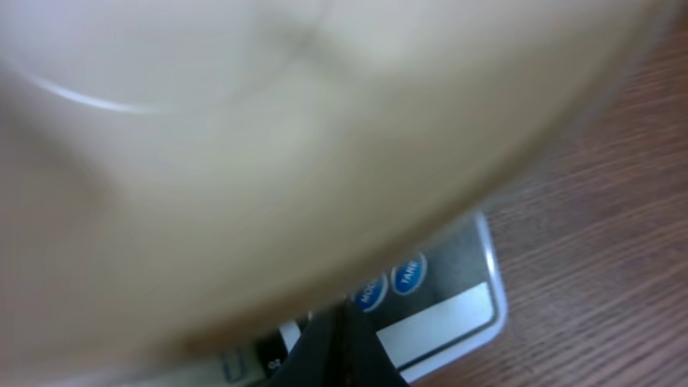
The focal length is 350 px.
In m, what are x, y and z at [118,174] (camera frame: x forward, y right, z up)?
(0.084, -0.055, 0.005)

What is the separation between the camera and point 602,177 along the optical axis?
160mm

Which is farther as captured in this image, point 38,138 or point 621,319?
point 621,319

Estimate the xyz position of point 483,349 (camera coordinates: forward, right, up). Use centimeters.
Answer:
(14.0, 5.6, -6.3)

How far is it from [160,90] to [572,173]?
0.165 meters

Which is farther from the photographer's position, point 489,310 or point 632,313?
point 632,313

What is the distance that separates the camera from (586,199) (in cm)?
15.7

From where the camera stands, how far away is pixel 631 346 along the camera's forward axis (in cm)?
15.7

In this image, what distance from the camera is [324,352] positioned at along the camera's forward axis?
66 mm

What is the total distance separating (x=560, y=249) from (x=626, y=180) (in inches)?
1.98

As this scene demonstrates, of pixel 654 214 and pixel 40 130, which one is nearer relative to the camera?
pixel 40 130

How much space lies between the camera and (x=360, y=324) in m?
0.077

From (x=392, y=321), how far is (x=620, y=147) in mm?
140

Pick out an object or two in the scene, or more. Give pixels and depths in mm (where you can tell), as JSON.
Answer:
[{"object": "blue buttons", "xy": [409, 273], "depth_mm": 115}, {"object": "bowl", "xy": [269, 140]}]

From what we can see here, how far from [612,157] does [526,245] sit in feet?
0.208

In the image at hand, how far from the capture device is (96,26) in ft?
0.281

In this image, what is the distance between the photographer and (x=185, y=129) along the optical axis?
0.300 feet

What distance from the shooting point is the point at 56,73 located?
0.082m
